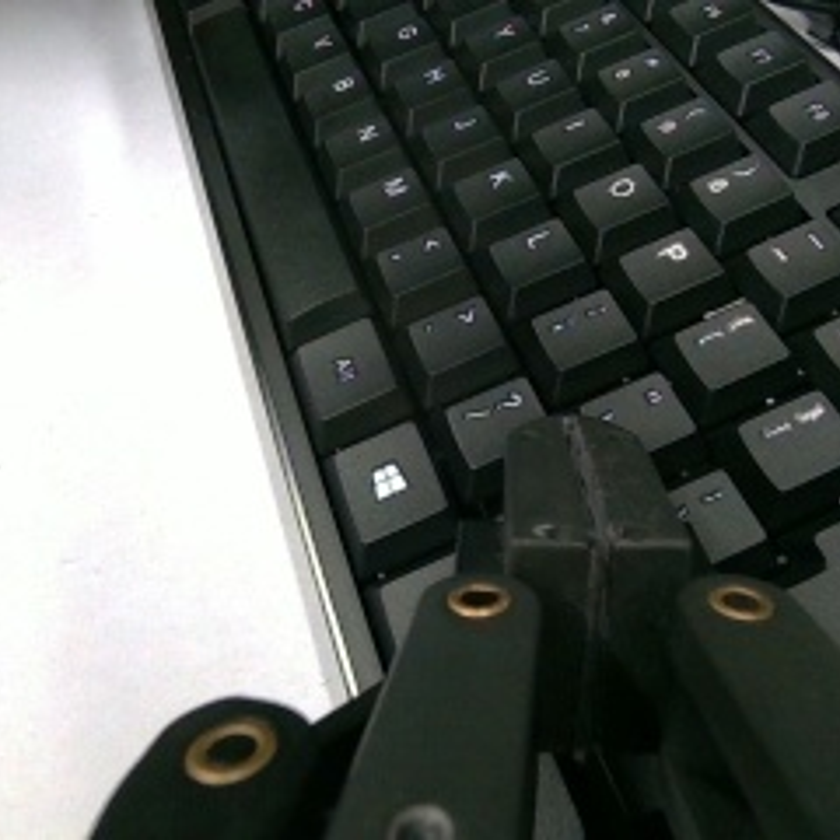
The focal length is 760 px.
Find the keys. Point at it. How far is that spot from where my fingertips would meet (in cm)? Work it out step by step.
Where the fingertips would meet: pixel (549, 464), depth: about 11.2 cm
Keys: pixel (659, 264), depth: about 13.0 cm
Ahead = object depth - fingertip depth = 13.0 - 11.2 = 1.8 cm
Right of the fingertips: about 2.0 cm
Down from the fingertips: about -3.3 cm
Distance = sqrt(ahead^2 + right^2 + down^2) = sqrt(1.8^2 + 2.0^2 + (-3.3)^2) = 4.3 cm
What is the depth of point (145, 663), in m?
0.127
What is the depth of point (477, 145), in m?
0.153
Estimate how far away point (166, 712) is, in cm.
12.2
